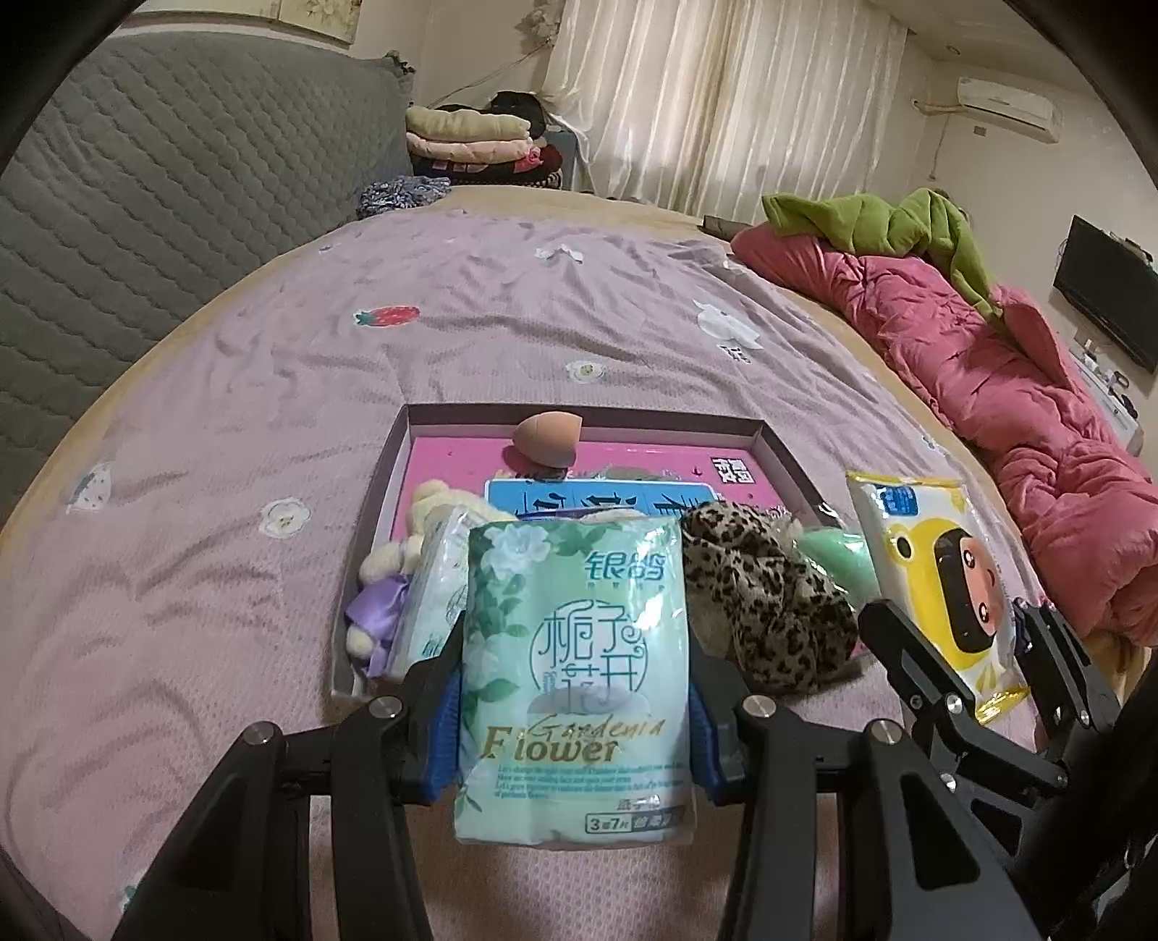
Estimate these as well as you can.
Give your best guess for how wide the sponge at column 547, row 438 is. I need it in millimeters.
47 mm
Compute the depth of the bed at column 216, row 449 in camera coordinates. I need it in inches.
10.5 in
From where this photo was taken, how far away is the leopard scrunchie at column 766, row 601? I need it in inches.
7.0 in
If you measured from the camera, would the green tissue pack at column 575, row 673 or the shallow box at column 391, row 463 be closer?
the green tissue pack
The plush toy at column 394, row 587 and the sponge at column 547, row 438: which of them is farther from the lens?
the sponge
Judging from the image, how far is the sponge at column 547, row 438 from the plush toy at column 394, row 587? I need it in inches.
6.0 in
